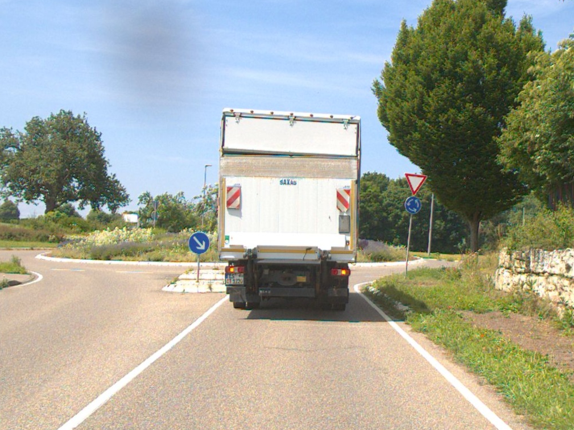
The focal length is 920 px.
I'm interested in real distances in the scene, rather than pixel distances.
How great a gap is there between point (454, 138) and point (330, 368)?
2280cm

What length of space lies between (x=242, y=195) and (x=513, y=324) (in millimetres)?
5398

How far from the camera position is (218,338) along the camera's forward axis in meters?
13.5

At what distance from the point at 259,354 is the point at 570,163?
38.1ft

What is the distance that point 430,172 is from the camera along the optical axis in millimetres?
33537

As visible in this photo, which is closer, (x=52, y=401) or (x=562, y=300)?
(x=52, y=401)

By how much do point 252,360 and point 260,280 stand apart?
589 cm

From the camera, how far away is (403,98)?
3323 cm

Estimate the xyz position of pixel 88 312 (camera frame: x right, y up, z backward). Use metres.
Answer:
(-3.75, -1.76, -17.49)

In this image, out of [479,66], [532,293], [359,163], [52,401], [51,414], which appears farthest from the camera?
[479,66]

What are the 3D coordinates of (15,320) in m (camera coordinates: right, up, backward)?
(-4.52, -1.68, -15.45)

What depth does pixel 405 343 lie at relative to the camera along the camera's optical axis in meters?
13.2

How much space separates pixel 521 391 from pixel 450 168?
24.6 m

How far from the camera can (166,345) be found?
12.5 meters

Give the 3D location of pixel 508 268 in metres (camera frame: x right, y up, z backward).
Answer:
(5.25, -1.21, -21.51)

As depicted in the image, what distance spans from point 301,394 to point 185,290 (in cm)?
1641

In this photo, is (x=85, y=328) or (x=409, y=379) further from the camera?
(x=85, y=328)

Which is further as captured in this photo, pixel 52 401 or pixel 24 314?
pixel 24 314

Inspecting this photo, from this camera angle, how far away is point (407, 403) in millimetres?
8422

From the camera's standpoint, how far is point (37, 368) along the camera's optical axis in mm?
10040

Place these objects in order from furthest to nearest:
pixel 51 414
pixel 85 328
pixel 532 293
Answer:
pixel 532 293
pixel 85 328
pixel 51 414

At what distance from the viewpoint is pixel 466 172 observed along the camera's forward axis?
3280 cm

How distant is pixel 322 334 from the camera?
46.6ft
